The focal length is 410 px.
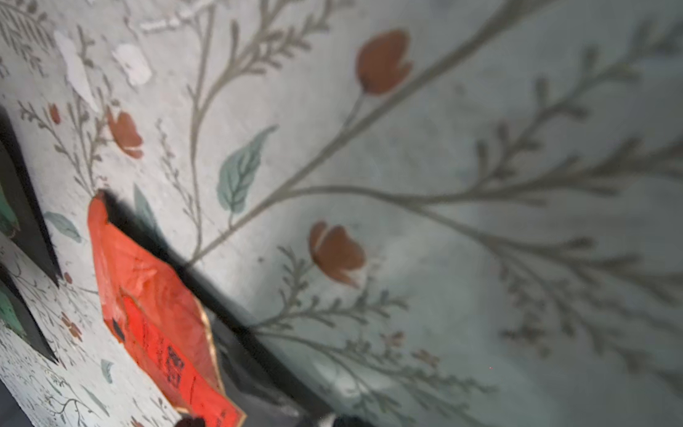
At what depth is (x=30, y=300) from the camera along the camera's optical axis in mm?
217

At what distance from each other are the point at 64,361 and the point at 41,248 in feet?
0.406

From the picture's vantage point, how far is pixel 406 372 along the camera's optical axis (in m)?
0.080

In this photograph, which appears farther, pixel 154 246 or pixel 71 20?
pixel 154 246

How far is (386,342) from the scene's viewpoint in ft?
0.259

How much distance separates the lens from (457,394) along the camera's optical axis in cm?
7.6

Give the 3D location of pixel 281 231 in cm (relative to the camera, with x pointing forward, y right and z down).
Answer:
(7.9, -1.2, 0.3)

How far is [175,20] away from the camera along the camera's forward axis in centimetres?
6.8

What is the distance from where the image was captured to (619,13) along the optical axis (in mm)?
42

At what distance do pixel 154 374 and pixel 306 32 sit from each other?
0.377 feet

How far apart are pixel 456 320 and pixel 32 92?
0.400 feet

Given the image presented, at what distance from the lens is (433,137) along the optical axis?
0.056m

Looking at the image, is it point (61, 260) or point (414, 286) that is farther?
point (61, 260)

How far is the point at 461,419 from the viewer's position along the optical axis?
78mm

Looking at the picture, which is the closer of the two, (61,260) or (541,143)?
(541,143)

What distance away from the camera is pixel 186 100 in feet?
0.247

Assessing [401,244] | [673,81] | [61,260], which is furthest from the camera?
[61,260]

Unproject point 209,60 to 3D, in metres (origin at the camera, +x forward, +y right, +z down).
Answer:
(0.068, -0.023, -0.025)

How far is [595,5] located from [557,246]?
25mm

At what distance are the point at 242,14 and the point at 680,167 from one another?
0.055 metres

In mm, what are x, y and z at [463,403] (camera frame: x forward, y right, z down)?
(76, 20, 30)

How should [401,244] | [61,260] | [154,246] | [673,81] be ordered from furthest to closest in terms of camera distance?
[61,260], [154,246], [401,244], [673,81]

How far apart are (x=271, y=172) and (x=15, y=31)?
0.278ft
